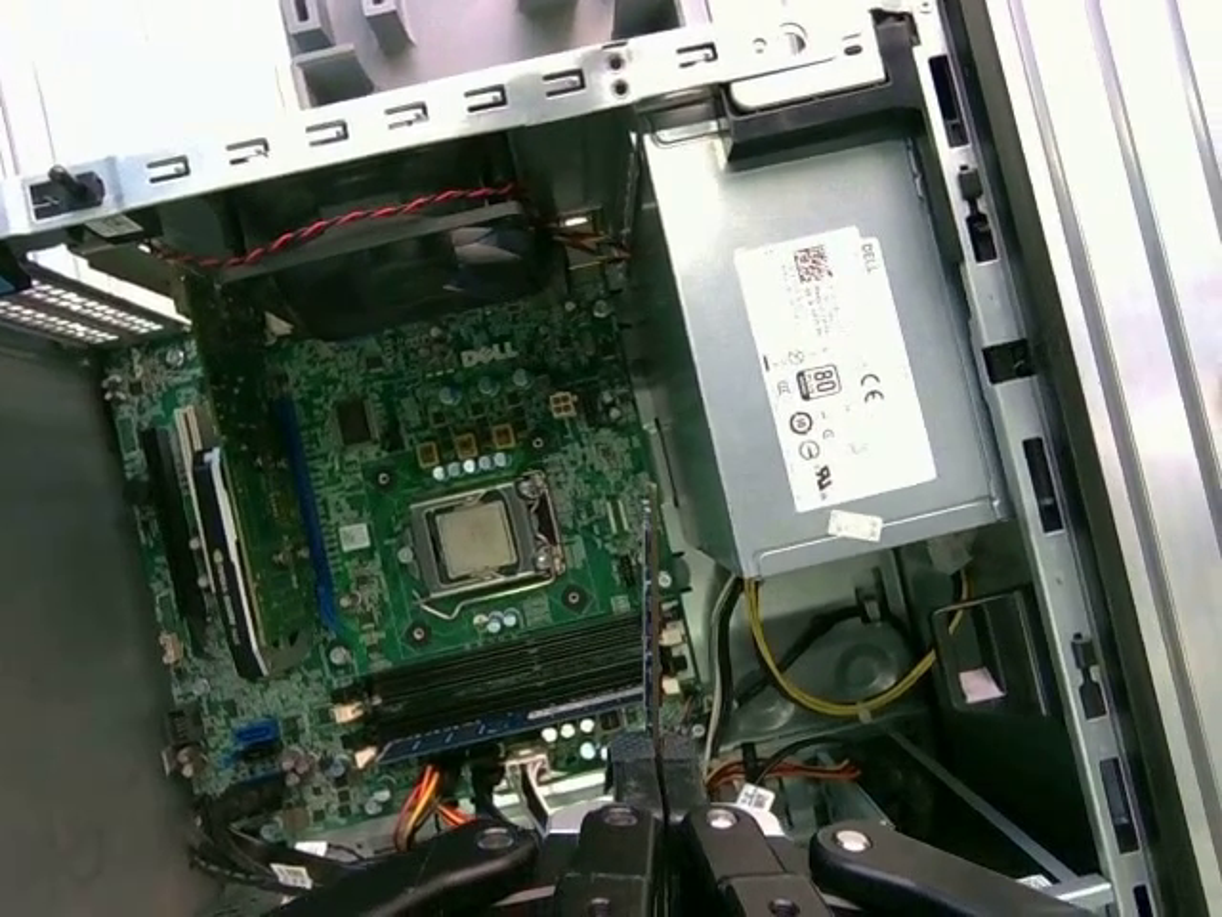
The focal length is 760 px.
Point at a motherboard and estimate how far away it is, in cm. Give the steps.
Pixel: (392, 520)
Opposite edges: (149, 581), (654, 497)
Size in the image = sqrt((654 - 149)^2 + (581 - 497)^2) = 512 px
Real size: about 24.1 cm
Depth = focal length * real size / size in the image = 760 * 24.1 / 512 = 35.8 cm
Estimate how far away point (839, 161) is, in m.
0.222
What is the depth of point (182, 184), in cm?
20.4
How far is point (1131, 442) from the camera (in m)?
0.203
